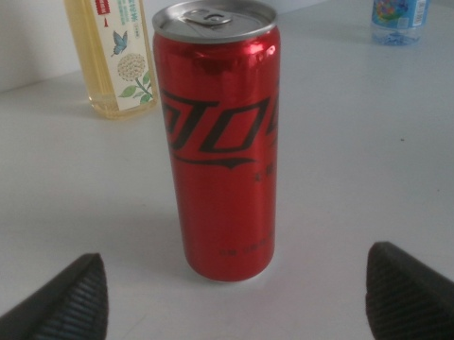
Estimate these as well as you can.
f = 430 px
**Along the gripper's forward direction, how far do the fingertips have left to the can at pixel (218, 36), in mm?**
About 68 millimeters

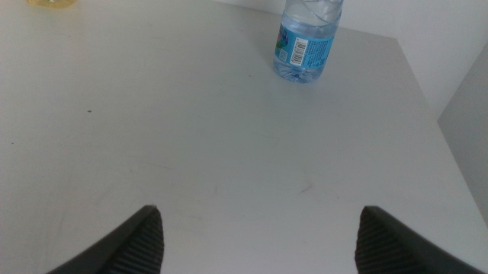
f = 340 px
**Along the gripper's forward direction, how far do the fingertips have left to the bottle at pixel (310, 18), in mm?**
About 298 millimeters

